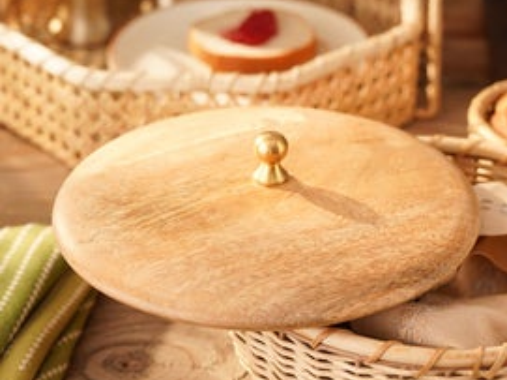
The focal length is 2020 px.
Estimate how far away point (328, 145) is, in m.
1.160
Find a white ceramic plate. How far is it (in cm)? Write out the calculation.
Position in the image: (173, 25)
Edges: (107, 49), (350, 17)
Size in the image = sqrt((350 - 107)^2 + (49 - 17)^2) = 245 px
Actual size: about 17.6 cm
Distance from the camera = focal length * actual size / size in the image = 2020 * 17.6 / 245 = 145.1 cm
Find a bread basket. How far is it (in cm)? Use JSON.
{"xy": [345, 270], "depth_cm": 103.7}
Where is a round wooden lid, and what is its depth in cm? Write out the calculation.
Position in the image: (255, 231)
Edges: (53, 219), (476, 216)
Size in the image = sqrt((476 - 53)^2 + (219 - 216)^2) = 423 px
Actual size: about 22.6 cm
Distance from the camera = focal length * actual size / size in the image = 2020 * 22.6 / 423 = 107.9 cm
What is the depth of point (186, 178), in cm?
111.4
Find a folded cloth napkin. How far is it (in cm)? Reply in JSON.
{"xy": [502, 279], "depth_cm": 115.2}
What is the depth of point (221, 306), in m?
1.011
